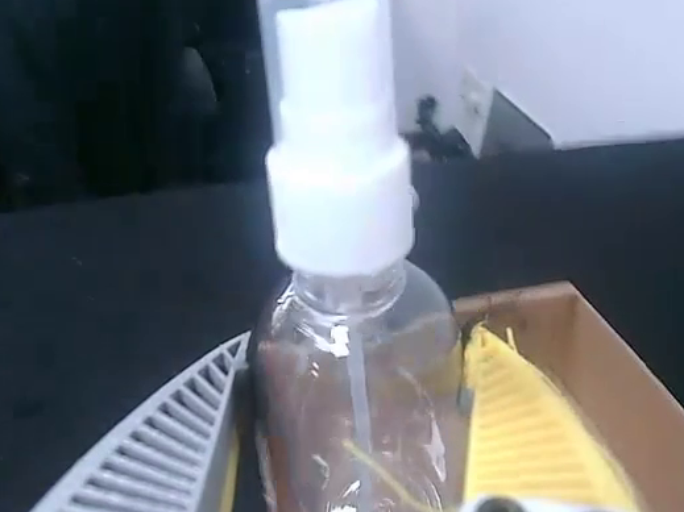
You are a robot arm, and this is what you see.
Q1. Which of the spot at <187, 423> and the spot at <526, 36> is at the greater distance from the camera?
A1. the spot at <526, 36>

Q2. How far from the camera would you say the spot at <131, 244> is?
A2. about 404 mm

Q3. Compute the depth of the spot at <29, 75> in camera coordinates.
A3. about 546 mm

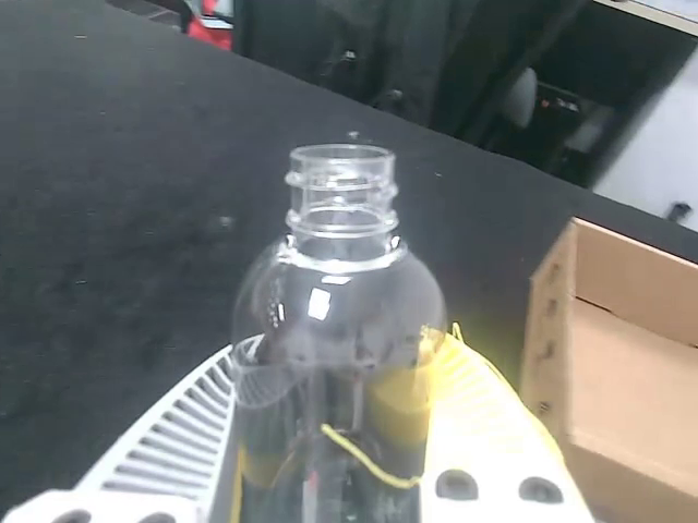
Q4. Which of the spot at <507, 34> and the spot at <338, 205> is at the greater distance from the camera?
A4. the spot at <507, 34>

Q5. How far from the camera would you say the spot at <205, 63> is?
A5. about 429 mm

Q6. Compute the depth of the spot at <586, 263> in camera coordinates.
A6. about 298 mm

